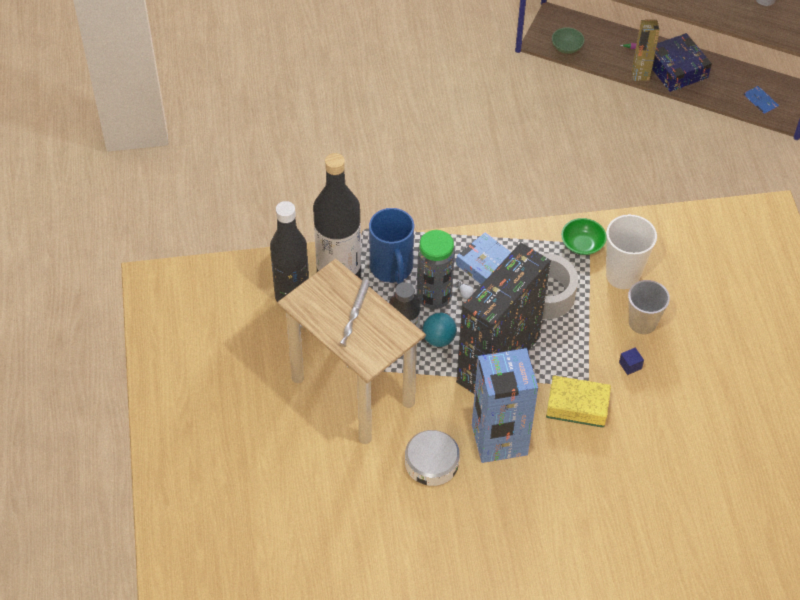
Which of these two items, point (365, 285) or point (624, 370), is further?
point (624, 370)

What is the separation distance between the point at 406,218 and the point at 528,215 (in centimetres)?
137.4

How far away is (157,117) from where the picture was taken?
392.8cm

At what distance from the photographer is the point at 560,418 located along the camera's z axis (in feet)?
8.039

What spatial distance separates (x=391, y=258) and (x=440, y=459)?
37.2cm

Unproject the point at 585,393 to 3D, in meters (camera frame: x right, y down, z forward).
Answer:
(0.295, 0.149, 2.442)

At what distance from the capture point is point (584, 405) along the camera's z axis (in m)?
2.429

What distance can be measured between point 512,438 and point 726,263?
0.552 meters

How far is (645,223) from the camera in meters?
2.550

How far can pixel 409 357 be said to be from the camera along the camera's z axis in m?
2.346

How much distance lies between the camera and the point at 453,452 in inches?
93.65

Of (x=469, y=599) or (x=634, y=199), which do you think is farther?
(x=634, y=199)

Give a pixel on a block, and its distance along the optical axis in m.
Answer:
(631, 361), 2.488 m

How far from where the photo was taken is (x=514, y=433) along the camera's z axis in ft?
7.713

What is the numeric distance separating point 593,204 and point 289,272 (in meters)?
1.594

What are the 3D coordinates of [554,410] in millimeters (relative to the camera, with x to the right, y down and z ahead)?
(245, 175, 2433)

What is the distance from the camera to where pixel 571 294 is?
253.9 centimetres

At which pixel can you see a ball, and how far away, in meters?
(439, 329), 2.491 meters

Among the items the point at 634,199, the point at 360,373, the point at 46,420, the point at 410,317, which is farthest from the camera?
the point at 634,199
